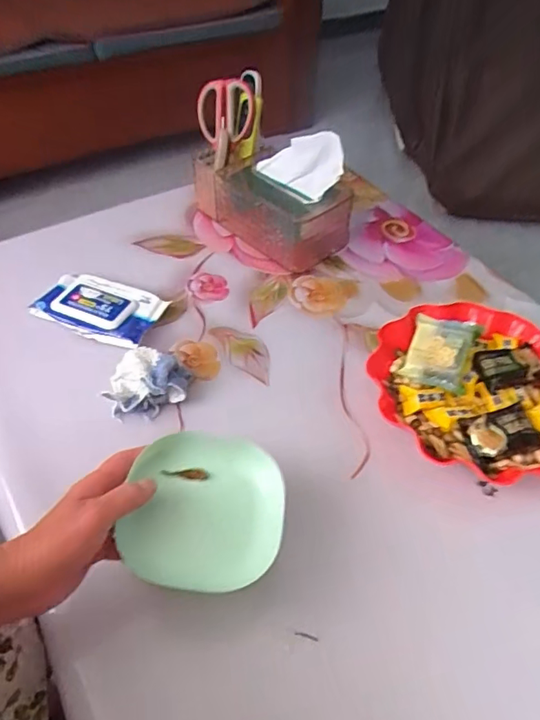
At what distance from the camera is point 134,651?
1.538ft

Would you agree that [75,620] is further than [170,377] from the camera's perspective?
No

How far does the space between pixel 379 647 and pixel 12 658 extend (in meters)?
0.309

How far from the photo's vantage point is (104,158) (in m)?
1.605

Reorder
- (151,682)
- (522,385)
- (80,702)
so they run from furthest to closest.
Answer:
(522,385) → (151,682) → (80,702)

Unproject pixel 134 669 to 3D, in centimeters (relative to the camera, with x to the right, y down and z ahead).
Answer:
(-12.4, 28.3, 46.5)

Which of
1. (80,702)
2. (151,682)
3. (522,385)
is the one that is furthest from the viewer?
(522,385)

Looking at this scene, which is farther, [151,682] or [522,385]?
[522,385]

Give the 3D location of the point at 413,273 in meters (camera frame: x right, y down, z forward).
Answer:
(0.204, -0.123, 0.726)

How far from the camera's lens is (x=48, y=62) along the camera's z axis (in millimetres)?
1406

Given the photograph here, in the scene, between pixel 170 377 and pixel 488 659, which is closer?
pixel 488 659

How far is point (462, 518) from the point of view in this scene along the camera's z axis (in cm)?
49.5

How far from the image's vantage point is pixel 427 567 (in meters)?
0.478

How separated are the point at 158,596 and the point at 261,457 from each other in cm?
17.1

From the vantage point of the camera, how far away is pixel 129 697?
0.457 m

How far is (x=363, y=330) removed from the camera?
65.2cm

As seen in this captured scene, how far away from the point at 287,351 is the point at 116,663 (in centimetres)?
35.5

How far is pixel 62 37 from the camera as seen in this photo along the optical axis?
4.274 ft

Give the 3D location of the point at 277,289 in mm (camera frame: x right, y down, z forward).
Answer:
(10, -96, 692)

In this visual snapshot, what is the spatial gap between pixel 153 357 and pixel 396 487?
0.285 metres

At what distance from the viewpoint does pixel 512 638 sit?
44.5 centimetres

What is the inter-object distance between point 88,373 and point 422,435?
399 millimetres

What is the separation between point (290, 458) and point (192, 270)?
1.090ft
